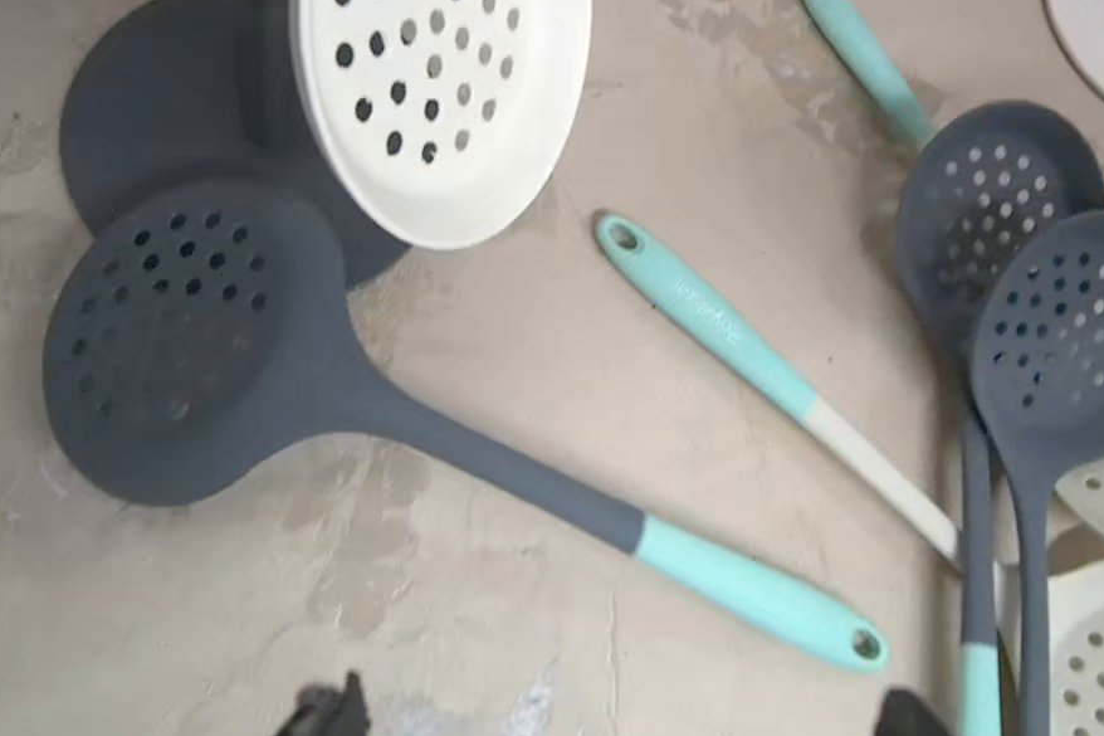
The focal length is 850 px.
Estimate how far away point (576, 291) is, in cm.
34.1
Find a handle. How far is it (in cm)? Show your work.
Location: (650, 266)
Endpoints: (597, 219), (957, 544)
Apparent size = sqrt((957 - 597)^2 + (544 - 219)^2) = 485 px
Real size: about 18.7 cm
Depth = focal length * real size / apparent size = 850 * 18.7 / 485 = 32.8 cm
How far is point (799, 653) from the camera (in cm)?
30.8
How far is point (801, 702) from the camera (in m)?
0.301
